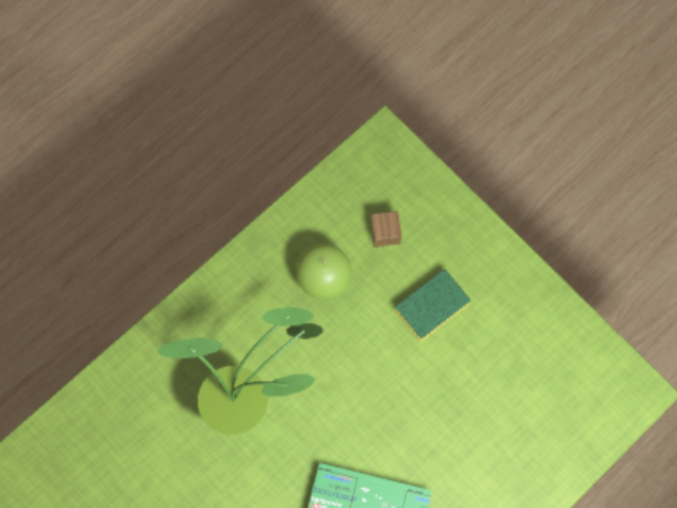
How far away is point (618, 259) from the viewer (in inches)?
90.85

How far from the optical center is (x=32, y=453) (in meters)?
1.500

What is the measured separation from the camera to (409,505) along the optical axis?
1460 mm

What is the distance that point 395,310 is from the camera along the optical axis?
155.0 cm

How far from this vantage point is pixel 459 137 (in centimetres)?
238.2

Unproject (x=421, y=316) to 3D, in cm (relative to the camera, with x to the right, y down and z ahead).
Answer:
(11.0, 8.3, 153.0)

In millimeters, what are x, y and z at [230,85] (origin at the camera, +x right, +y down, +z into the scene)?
(-220, -346, 2411)

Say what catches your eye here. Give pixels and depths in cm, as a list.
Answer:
- cube (386, 229): 155.3 cm
- sponge (433, 304): 153.5 cm

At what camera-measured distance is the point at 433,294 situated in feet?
5.050

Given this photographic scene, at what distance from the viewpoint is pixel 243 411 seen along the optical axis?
4.722 feet

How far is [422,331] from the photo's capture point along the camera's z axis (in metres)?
1.525
